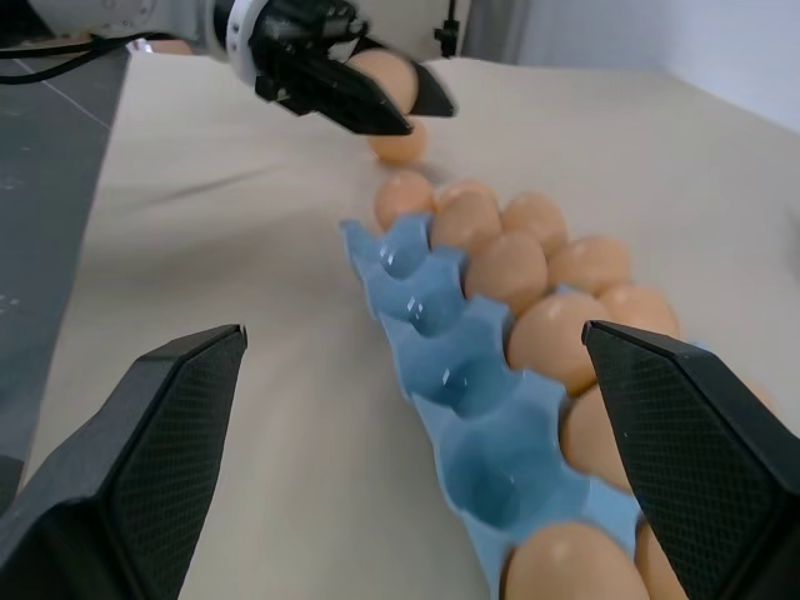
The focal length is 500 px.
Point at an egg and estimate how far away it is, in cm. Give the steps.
Location: (568, 561)
Endpoints: (510, 561), (631, 561)
Size in the image = 631 - 510 = 121 px
True size ≈ 3.4 cm
Depth = focal length · true size / size in the image = 500 · 3.4 / 121 = 14.0 cm
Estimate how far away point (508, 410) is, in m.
0.194
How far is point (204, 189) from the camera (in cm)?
35.5
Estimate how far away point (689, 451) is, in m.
0.070
